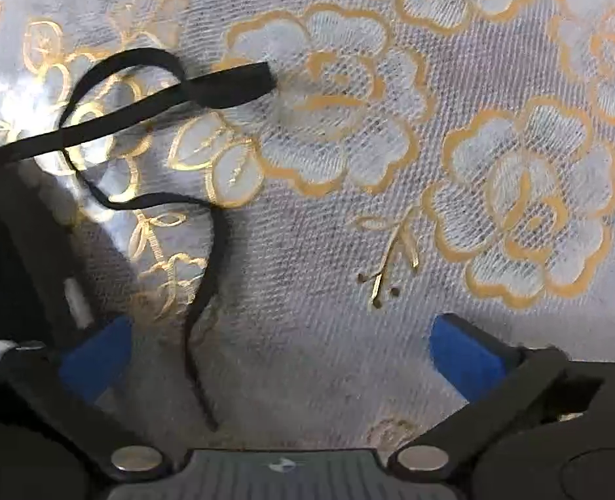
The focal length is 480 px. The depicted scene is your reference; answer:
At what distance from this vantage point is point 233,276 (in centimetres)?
15.3

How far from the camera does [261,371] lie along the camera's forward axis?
0.497ft

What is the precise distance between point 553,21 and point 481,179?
6.5cm

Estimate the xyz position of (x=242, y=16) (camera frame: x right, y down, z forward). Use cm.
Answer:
(-2.2, -7.9, 15.3)

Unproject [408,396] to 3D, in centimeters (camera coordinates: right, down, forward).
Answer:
(3.2, 4.6, 14.7)

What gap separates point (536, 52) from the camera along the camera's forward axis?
144 millimetres

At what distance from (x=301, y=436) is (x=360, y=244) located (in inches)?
2.53

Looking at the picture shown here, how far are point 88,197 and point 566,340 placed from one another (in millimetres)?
168

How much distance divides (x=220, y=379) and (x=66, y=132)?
9.9cm

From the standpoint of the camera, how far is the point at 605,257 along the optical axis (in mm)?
141

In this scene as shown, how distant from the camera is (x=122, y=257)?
0.513 feet

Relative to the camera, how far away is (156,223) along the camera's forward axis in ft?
0.509

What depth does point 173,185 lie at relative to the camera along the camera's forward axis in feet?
0.508

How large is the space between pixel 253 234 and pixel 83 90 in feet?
0.273

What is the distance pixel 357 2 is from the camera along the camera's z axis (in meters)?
0.150

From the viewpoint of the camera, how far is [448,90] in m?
0.147

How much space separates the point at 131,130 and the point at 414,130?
94mm

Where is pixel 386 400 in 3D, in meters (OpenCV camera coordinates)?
(0.025, 0.047, 0.148)
